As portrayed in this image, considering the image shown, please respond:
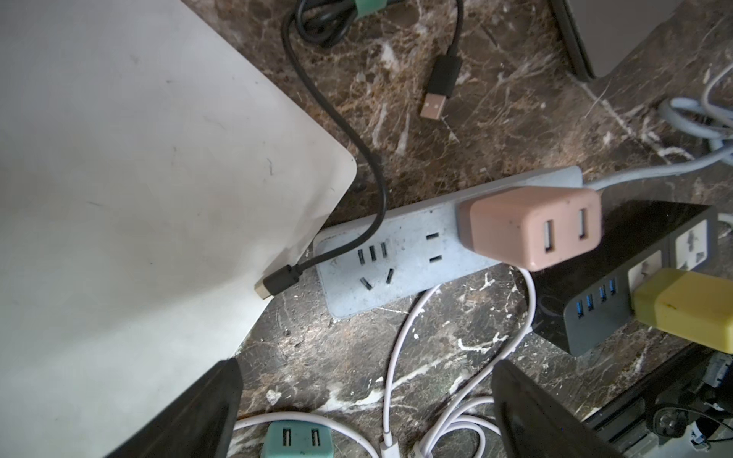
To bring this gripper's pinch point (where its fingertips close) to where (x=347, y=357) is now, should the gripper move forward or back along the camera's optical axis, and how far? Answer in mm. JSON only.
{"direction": "forward", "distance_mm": 77}

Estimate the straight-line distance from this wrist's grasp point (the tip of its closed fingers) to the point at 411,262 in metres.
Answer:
0.06

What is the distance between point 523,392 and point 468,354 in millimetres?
135

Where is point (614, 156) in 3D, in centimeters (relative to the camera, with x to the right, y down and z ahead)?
(19.9, -5.4, 20.3)

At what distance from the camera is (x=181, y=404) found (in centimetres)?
7.2

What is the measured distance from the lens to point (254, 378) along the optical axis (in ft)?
0.52

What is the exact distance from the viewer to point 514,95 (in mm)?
171

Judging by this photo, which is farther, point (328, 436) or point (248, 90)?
point (328, 436)

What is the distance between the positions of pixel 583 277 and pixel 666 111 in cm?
14.7

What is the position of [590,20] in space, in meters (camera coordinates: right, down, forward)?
(0.142, -0.122, 0.160)

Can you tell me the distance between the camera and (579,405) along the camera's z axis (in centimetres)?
24.7

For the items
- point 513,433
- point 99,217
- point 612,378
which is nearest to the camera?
point 513,433

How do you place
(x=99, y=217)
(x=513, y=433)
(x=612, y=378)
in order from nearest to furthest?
1. (x=513, y=433)
2. (x=99, y=217)
3. (x=612, y=378)

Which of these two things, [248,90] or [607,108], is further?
[607,108]

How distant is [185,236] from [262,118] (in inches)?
2.53

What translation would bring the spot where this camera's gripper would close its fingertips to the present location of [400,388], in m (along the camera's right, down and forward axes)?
(0.027, 0.060, 0.093)

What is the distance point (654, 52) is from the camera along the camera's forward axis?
195 mm

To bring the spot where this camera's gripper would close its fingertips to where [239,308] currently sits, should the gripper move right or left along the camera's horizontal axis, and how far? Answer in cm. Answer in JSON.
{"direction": "left", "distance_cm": 6.6}

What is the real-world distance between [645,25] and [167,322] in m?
0.34

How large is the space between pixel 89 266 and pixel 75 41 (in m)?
0.09

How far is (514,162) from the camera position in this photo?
7.07 inches

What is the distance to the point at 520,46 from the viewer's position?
16.6 cm

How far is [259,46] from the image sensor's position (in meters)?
0.13

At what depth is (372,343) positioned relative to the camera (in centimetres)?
17.5

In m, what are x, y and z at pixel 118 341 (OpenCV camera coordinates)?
(-0.118, 0.051, 0.123)

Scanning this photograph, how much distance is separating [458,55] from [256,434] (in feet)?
0.84
